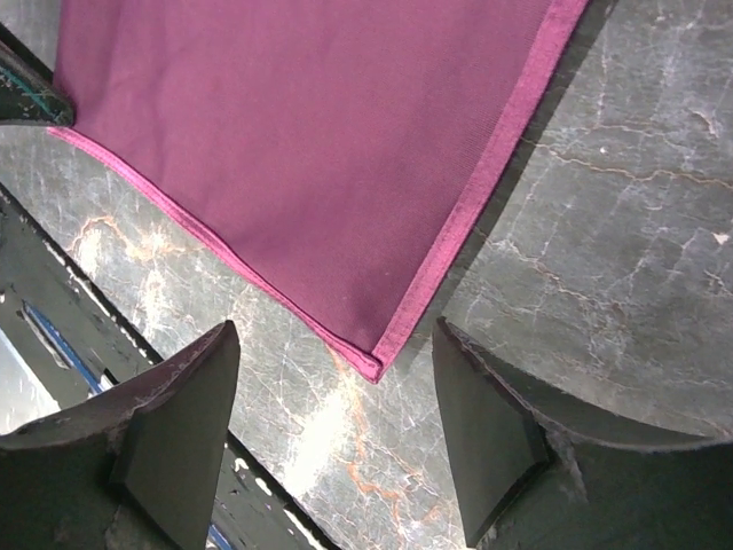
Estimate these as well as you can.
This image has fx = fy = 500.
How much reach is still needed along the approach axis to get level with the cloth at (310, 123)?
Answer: 8.4cm.
